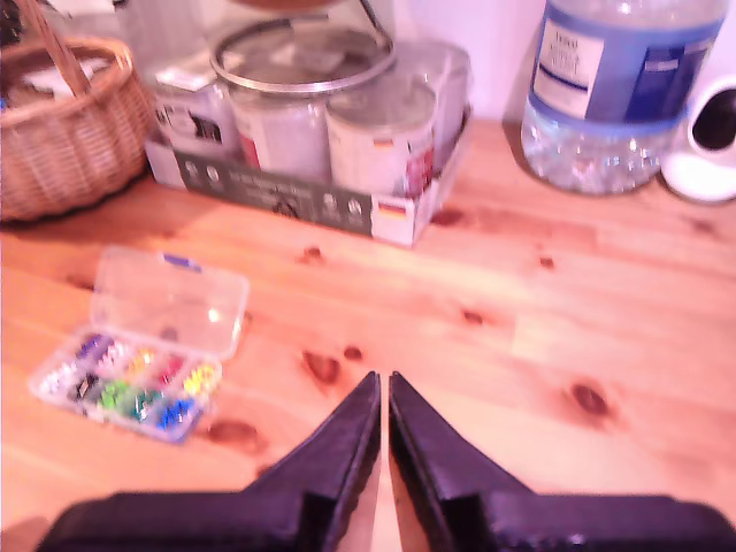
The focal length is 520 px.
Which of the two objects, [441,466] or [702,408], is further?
[702,408]

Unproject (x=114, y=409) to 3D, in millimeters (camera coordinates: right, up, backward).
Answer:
(-182, -91, -364)

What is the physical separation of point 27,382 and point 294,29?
43.3 centimetres

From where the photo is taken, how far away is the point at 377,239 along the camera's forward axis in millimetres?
508

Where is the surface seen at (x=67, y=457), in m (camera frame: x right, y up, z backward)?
(-0.208, -0.120, -0.352)

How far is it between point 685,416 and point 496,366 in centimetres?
13.2

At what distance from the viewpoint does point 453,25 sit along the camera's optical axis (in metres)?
0.606

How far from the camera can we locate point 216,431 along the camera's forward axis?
1.191 ft

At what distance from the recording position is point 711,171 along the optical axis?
0.520m

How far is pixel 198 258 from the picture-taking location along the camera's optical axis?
0.494 meters

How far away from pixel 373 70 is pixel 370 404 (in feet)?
1.433

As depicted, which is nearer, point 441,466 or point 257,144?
point 441,466

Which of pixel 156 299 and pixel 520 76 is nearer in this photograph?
pixel 156 299

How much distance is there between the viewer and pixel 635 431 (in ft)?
1.173

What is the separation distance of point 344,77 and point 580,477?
381mm

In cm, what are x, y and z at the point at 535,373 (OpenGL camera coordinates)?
(12.0, -7.1, -39.3)

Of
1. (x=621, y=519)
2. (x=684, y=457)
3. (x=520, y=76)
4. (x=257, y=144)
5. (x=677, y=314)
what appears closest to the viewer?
(x=621, y=519)

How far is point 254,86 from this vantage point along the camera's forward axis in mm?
470

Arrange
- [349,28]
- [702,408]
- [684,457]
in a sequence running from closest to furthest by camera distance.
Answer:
[684,457] < [702,408] < [349,28]

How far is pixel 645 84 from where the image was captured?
450mm

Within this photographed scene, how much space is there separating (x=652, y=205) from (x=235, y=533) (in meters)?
0.580

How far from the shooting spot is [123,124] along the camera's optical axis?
528 mm
